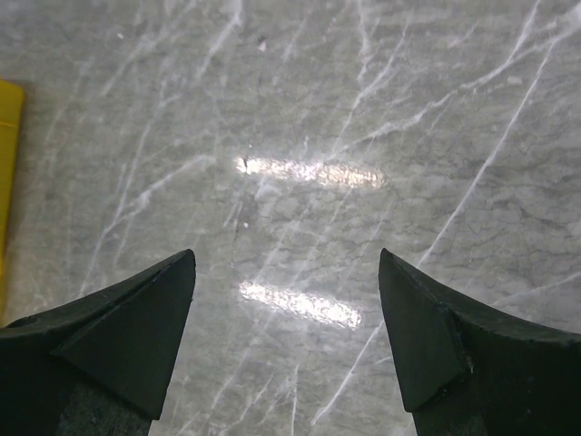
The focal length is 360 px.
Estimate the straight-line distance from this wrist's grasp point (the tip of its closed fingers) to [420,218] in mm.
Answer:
149

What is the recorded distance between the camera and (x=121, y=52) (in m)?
0.38

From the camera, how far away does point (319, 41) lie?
0.30 meters

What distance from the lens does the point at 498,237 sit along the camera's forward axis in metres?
0.24

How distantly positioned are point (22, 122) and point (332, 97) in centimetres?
40.0

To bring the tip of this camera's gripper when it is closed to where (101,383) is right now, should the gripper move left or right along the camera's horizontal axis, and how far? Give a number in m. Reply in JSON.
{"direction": "left", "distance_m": 0.039}

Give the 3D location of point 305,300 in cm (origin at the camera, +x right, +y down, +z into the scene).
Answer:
(0.6, 6.9, 29.5)

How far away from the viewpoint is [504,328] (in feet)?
0.23

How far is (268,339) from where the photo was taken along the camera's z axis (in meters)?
0.31

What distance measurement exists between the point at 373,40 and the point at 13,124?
432 millimetres

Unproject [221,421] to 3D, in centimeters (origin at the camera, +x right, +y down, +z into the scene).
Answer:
(-6.9, 18.7, 32.2)

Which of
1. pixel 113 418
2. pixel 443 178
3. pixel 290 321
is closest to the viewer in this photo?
pixel 113 418

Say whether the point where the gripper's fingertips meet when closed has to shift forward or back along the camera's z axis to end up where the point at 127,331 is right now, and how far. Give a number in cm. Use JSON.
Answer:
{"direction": "back", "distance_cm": 5.8}

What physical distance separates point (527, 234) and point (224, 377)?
0.891 feet

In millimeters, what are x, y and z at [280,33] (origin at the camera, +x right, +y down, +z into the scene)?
(-15, -159, 309)

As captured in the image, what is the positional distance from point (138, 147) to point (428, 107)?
0.28 m

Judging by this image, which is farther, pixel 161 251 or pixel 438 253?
pixel 161 251

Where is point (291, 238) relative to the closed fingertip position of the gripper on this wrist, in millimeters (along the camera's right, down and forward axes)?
(0, 0, 151)

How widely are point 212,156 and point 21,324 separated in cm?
27.0

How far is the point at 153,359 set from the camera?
107 mm

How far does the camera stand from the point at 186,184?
34.2cm

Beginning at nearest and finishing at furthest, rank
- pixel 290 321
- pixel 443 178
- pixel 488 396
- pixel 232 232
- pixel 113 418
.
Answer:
pixel 488 396
pixel 113 418
pixel 443 178
pixel 290 321
pixel 232 232

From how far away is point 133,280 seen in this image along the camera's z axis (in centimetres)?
10.8

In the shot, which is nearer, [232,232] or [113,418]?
[113,418]

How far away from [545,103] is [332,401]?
266 millimetres

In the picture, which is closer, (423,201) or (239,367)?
(423,201)

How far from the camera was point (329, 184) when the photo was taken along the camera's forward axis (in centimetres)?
29.0
